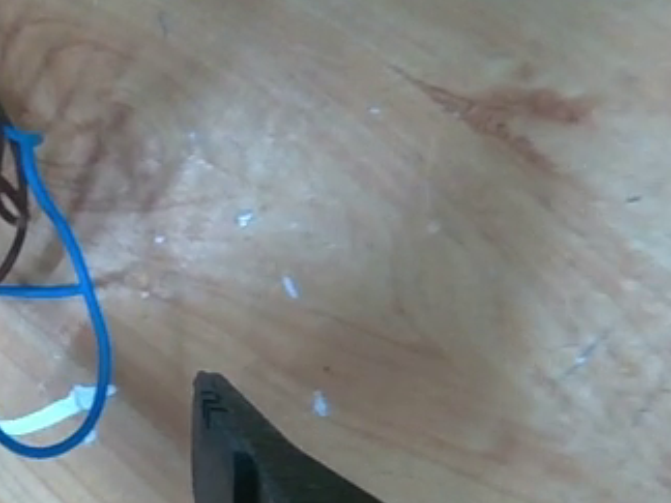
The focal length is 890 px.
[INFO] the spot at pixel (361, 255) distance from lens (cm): 15.3
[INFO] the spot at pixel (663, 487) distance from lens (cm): 15.0
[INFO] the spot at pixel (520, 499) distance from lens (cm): 15.4
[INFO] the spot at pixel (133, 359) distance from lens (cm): 16.3
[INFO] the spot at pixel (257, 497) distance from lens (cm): 9.2
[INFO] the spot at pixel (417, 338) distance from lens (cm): 15.4
